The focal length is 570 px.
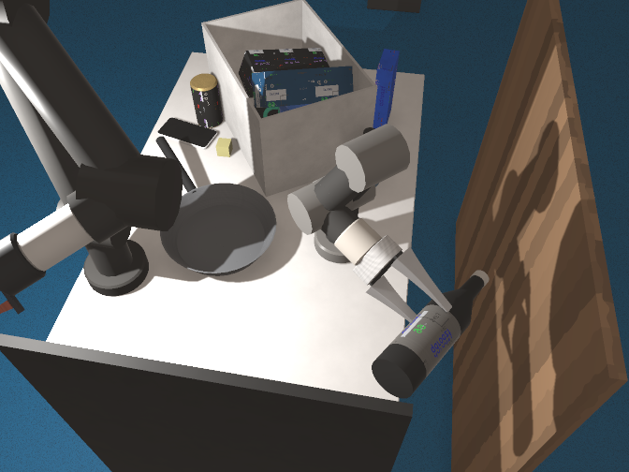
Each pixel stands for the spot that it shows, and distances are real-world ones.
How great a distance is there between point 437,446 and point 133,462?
2.595 feet

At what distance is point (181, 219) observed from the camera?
1.223m

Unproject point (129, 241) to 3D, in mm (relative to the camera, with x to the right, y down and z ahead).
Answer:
(-379, 10, 1158)

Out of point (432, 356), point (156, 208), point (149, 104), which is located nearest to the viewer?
point (156, 208)

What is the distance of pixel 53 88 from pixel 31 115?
144mm

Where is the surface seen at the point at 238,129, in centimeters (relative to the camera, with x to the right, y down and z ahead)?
(-17.8, -24.8, 132.8)

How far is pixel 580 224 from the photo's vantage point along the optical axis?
826 millimetres

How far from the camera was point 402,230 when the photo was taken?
122.6cm

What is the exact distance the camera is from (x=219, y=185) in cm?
124.6

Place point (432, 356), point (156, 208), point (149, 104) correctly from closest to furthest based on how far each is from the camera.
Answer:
point (156, 208) < point (432, 356) < point (149, 104)

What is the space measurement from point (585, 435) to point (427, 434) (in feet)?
1.401

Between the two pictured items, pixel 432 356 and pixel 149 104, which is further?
pixel 149 104

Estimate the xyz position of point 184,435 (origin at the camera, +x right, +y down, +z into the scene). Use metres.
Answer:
(-0.258, 0.397, 1.127)

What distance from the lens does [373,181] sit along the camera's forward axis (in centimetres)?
90.0

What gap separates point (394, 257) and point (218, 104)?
0.663 m

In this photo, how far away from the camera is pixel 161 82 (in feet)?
8.257

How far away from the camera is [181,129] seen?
1409mm

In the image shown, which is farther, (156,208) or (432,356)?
(432,356)

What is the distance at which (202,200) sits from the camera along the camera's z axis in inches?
49.15

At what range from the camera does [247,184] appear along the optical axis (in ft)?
4.284

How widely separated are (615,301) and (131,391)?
1.534m

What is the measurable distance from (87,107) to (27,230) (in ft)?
0.557
